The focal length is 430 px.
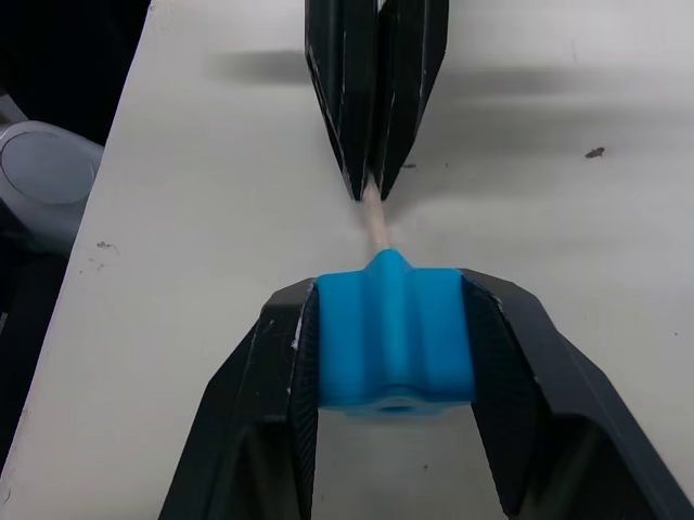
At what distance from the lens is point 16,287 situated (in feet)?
0.968

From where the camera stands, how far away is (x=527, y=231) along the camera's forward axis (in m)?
0.124

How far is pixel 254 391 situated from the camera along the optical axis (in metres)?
0.062

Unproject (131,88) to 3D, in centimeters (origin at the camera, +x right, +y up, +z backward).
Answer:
(-8.1, 6.3, -15.8)

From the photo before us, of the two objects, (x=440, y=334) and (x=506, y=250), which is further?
(x=506, y=250)

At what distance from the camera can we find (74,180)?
30.4 cm

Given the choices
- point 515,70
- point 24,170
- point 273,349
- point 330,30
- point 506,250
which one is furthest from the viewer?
point 24,170

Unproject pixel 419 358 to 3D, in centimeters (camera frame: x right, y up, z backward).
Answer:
(1.3, -1.8, -7.7)

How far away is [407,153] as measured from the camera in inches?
4.20

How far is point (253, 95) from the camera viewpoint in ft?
0.504

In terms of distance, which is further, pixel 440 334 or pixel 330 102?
pixel 330 102

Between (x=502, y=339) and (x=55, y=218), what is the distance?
332 mm

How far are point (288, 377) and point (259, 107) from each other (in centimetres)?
11.5

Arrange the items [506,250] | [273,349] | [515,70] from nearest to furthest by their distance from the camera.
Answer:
[273,349] < [506,250] < [515,70]

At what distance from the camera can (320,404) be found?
7.9 cm

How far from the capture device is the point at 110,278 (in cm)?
12.3

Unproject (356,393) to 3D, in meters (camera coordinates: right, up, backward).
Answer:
(0.002, -0.025, -0.077)

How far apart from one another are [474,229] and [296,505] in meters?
0.087

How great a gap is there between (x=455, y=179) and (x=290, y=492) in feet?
0.327

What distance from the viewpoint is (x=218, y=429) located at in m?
0.059

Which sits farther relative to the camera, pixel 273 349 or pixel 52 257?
pixel 52 257

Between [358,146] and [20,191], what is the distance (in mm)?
301
